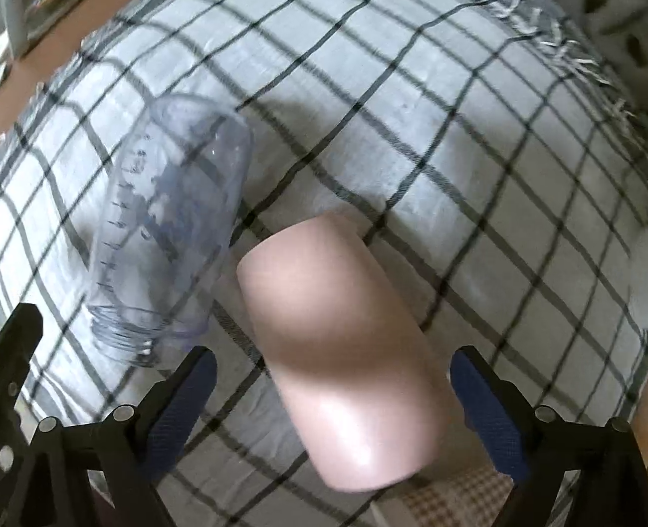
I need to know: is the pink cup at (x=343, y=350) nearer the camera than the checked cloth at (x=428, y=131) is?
Yes
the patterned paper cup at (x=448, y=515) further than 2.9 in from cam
Yes
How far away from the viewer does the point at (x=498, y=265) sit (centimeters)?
Approx. 17.6 cm
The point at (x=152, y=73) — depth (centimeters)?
Approx. 18.2 cm
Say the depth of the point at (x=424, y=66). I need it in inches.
Approx. 7.6 in
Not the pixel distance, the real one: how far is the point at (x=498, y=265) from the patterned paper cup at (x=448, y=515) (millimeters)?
Approx. 154 mm
